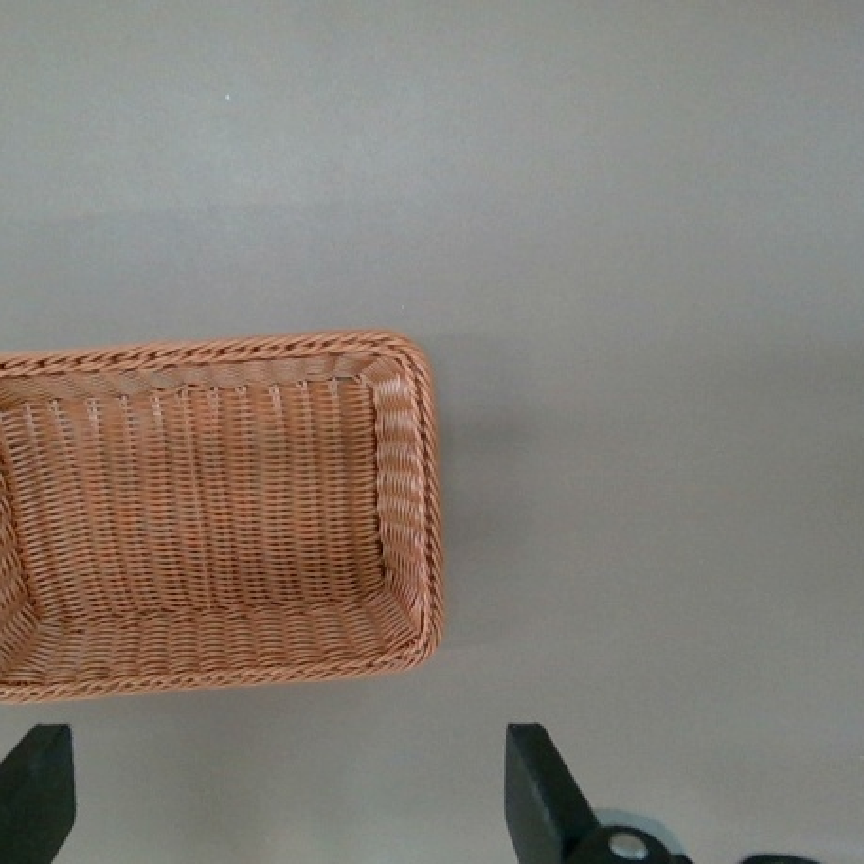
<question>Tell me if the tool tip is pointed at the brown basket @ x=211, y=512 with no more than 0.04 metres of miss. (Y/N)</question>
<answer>N</answer>
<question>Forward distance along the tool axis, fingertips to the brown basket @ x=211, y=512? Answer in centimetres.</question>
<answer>38.8 centimetres</answer>
